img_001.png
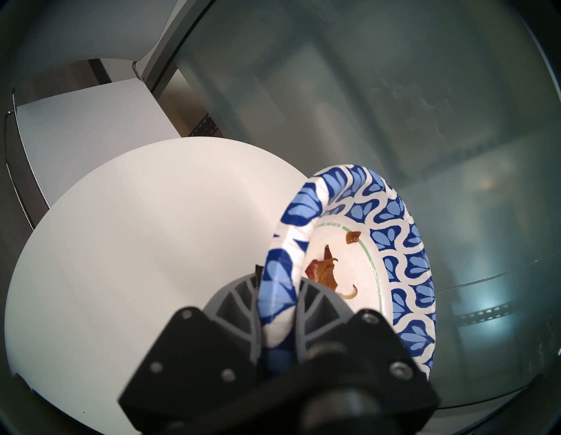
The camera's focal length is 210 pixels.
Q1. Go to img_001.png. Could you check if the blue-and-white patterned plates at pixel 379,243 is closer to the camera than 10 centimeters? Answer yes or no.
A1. No

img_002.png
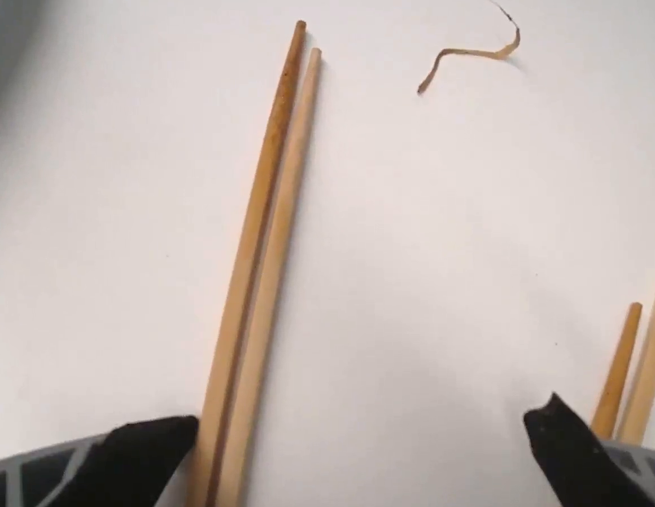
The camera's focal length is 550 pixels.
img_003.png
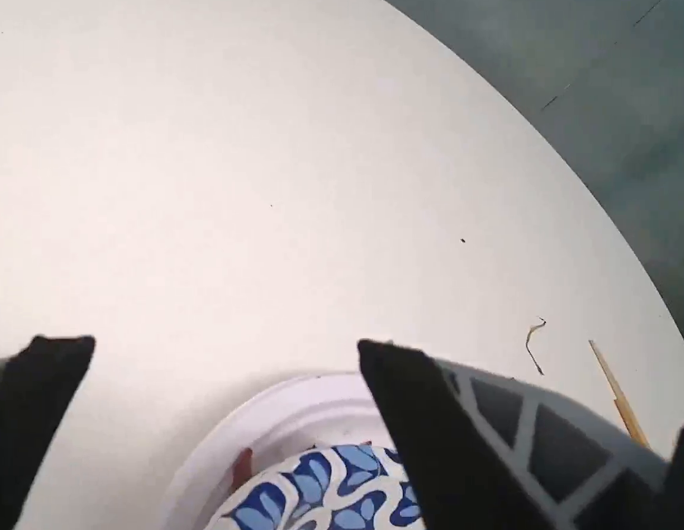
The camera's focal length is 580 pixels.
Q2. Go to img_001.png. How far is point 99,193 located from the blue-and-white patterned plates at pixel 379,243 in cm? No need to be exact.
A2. About 32 centimeters

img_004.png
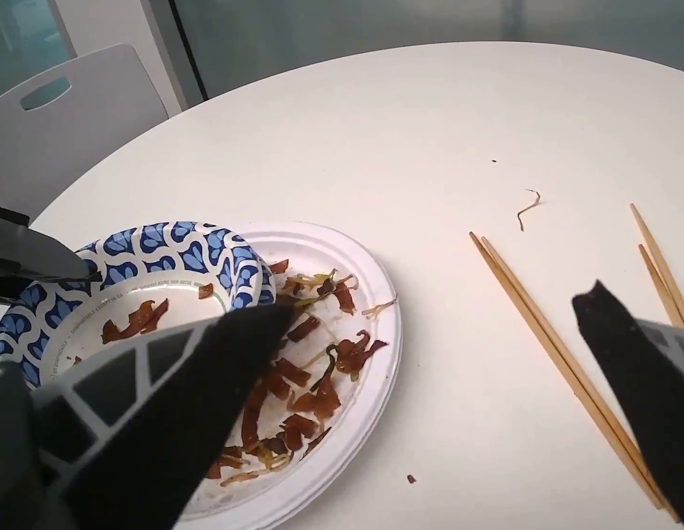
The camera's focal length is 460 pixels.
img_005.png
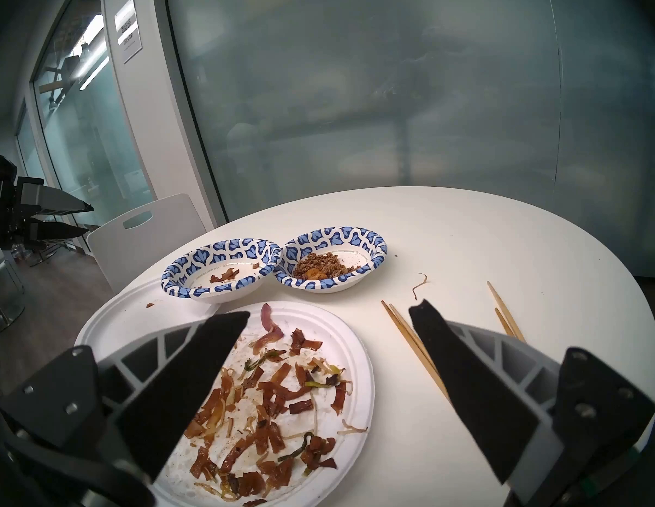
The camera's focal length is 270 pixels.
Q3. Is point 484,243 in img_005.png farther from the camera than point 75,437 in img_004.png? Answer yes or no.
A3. Yes

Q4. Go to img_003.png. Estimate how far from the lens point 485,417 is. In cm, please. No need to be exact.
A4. About 9 centimeters

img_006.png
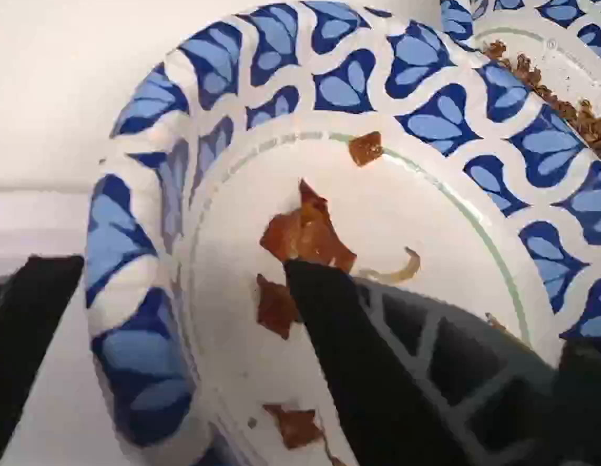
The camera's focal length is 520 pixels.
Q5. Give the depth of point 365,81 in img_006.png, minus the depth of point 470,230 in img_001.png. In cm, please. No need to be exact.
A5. -44 centimeters

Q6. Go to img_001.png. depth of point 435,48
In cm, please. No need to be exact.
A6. About 44 centimeters

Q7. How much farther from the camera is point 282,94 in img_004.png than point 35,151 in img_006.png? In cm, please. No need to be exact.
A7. 56 centimeters

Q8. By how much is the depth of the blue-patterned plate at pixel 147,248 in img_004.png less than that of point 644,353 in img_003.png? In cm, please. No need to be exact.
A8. 18 centimeters

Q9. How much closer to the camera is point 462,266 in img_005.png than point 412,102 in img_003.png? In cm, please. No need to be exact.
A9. 19 centimeters

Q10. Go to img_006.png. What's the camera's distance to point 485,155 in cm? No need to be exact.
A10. About 20 centimeters

